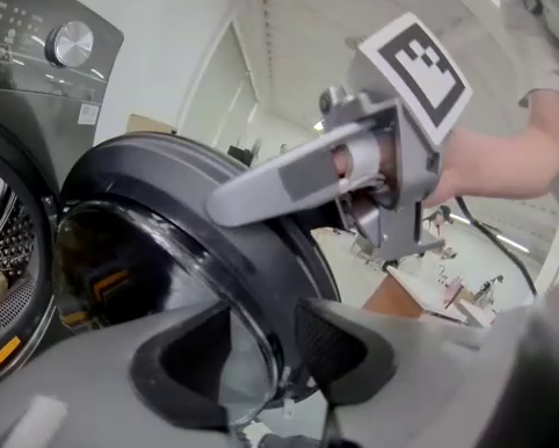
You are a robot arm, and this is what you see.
Need depth of pixel [230, 107] from the camera. (in inches) Just the number.

110.0

In three-dimensional space, how far apart are pixel [408, 225] and pixel [393, 193]? (in inches) Just the number.

1.6

Find the distance between pixel [212, 344] and the camera. (in inches) Just the number.

3.0

Give an estimate of the distance between pixel [154, 101] and pixel [212, 344]. (in inches) Just the number.

63.2

